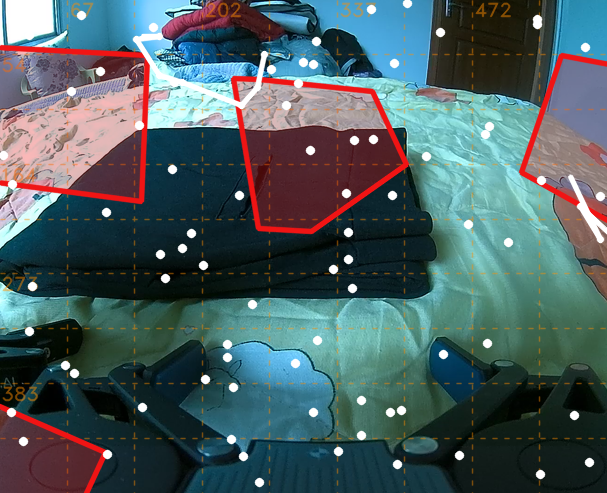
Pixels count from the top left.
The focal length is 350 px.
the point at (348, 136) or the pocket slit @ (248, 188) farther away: The point at (348, 136).
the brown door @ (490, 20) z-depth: 1736 mm.
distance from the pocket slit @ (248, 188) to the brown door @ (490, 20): 2490 mm.
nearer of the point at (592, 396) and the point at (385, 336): The point at (592, 396).
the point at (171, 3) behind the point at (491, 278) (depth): 1891 mm.
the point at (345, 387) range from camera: 130 mm.
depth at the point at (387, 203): 196 mm.
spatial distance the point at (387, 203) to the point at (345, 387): 109 mm.
